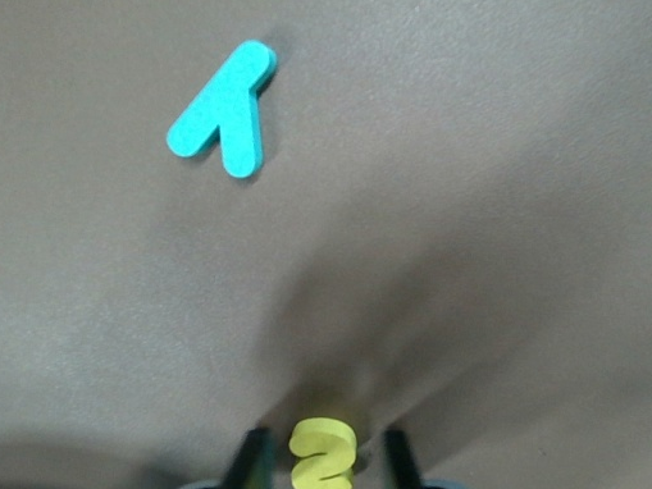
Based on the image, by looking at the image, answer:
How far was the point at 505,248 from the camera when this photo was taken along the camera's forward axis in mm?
132

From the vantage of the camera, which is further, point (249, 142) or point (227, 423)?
point (227, 423)

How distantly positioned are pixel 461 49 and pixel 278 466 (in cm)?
13.3

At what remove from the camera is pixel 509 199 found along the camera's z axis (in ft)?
0.424

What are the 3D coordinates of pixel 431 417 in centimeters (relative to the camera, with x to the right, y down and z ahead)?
(3.2, 5.2, 14.6)

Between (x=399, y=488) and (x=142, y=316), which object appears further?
(x=142, y=316)

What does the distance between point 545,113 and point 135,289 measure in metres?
0.123

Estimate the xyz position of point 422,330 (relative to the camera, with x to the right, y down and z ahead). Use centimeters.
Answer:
(2.8, 2.5, 14.0)

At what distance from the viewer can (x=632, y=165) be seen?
123 mm

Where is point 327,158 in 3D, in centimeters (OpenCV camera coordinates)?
(0.1, -2.3, 13.3)

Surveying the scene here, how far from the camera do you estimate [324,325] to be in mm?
144

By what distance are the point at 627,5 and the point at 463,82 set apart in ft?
0.137

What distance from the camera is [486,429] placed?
0.144 metres

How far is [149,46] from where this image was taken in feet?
0.438

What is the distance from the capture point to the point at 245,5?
0.128m

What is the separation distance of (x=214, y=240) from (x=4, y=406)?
0.093 m

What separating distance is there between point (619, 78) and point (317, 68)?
75 millimetres

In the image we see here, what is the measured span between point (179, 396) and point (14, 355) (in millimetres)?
54

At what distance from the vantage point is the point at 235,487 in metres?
0.127

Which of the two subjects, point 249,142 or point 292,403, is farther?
point 292,403

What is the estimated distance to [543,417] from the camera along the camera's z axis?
141mm
